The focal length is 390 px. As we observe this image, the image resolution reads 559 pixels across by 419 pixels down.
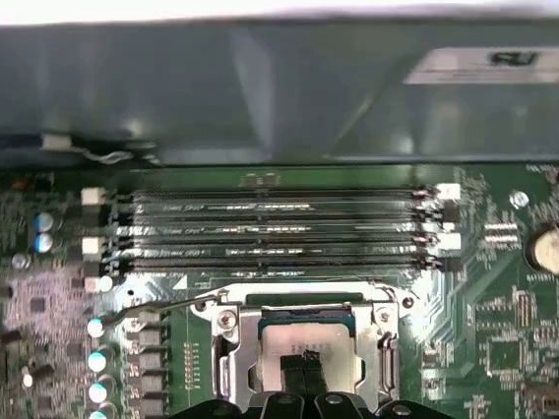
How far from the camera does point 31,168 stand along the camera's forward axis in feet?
0.576

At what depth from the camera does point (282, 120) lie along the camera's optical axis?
0.108 m

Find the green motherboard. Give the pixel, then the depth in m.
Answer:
(476, 323), 0.178 m

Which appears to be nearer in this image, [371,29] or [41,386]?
[371,29]

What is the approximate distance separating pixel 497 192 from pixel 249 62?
153mm

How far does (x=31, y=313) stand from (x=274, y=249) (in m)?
0.115

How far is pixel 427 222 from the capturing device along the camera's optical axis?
170mm

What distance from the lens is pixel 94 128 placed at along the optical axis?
4.73 inches

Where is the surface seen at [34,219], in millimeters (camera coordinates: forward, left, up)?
(168, 107, -5)

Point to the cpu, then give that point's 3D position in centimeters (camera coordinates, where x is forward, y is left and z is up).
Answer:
[302,335], at (16.8, -1.0, -5.5)

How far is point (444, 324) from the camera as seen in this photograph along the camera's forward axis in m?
0.177

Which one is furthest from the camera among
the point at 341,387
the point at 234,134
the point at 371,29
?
the point at 341,387

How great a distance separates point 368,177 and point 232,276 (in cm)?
7.6

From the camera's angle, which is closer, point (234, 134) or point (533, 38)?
point (533, 38)

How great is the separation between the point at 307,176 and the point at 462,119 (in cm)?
7.8

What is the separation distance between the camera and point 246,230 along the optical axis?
0.176 meters

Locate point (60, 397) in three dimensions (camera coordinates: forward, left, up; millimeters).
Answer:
(175, 100, -86)

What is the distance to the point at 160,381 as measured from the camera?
0.553 feet

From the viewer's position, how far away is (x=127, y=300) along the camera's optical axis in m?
0.176
